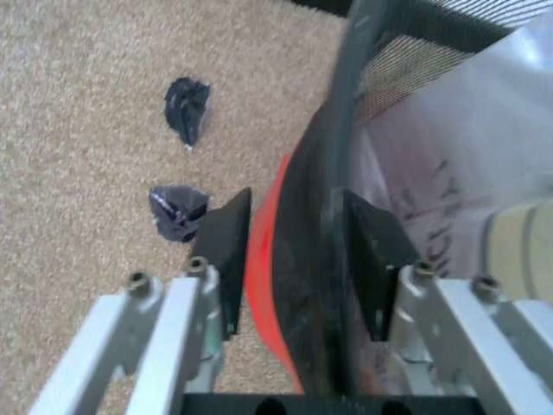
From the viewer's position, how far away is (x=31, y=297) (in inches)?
10.37

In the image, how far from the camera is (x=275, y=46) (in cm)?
37.4

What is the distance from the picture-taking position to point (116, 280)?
28.7 centimetres

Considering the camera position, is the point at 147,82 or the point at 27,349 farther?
the point at 147,82

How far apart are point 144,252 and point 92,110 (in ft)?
0.42

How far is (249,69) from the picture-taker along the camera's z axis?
360mm

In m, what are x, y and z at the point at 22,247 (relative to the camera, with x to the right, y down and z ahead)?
(-0.242, 0.027, 0.266)

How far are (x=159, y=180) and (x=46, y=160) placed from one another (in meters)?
0.11

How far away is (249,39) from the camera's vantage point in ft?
1.19

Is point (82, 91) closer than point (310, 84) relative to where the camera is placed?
Yes

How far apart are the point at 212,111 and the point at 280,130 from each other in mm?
87

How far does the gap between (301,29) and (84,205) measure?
1.032 feet

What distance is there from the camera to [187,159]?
1.062 ft

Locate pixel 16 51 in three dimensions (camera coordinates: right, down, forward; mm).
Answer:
(-263, -122, 285)

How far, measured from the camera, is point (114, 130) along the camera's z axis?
30.4 cm

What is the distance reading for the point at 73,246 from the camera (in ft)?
0.92

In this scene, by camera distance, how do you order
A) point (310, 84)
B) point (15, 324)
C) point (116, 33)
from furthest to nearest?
point (310, 84) > point (116, 33) > point (15, 324)

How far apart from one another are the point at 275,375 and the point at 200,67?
288 millimetres

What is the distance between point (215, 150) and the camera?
13.20 inches

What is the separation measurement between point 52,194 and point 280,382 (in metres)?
0.28

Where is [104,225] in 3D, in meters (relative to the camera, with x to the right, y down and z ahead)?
(-0.176, 0.012, 0.290)

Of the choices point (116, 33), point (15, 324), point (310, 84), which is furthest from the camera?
point (310, 84)

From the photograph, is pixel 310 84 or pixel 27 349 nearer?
pixel 27 349
